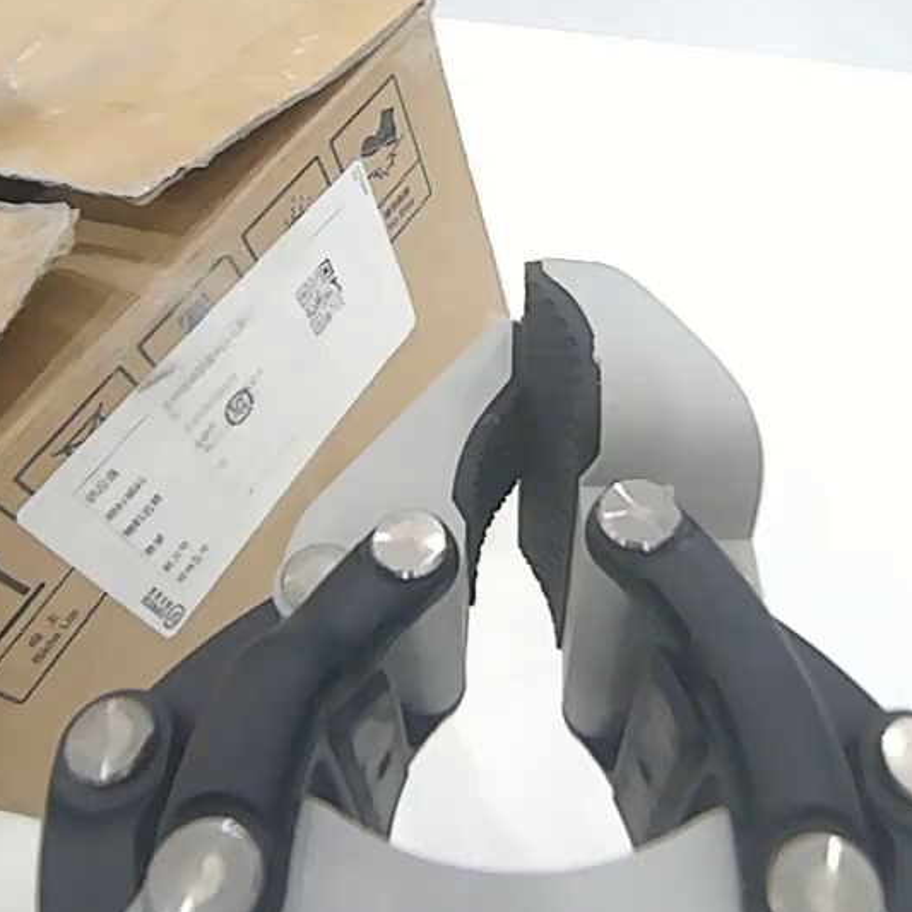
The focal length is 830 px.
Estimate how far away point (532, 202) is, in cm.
42.2
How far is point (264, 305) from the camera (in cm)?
21.7
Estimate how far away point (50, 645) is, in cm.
18.8
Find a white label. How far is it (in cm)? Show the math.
Position in the image: (195, 456)
Edge pixels: (91, 577), (392, 250)
Apparent size = sqrt((392 - 91)**2 + (577 - 250)**2) = 444 px
True size ~ 11.9 cm
Depth = focal length * true size / apparent size = 830 * 11.9 / 444 = 22.2 cm
